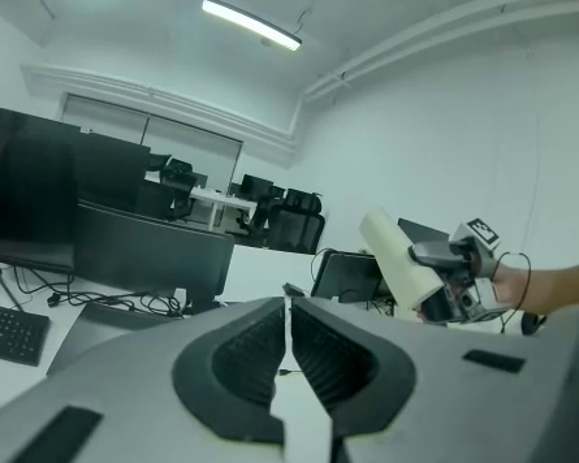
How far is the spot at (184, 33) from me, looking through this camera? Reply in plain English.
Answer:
The depth is 1.99m.
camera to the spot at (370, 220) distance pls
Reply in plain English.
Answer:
The depth is 0.33m.
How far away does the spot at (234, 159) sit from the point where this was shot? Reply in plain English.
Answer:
The spot at (234, 159) sits about 3.49m away.
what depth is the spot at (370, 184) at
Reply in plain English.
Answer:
2.00m or so.
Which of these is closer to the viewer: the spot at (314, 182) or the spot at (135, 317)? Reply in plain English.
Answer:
The spot at (135, 317) is closer to the camera.
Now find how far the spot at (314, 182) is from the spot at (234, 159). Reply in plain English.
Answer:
The distance is about 1.65m.
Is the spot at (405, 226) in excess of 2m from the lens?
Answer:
no
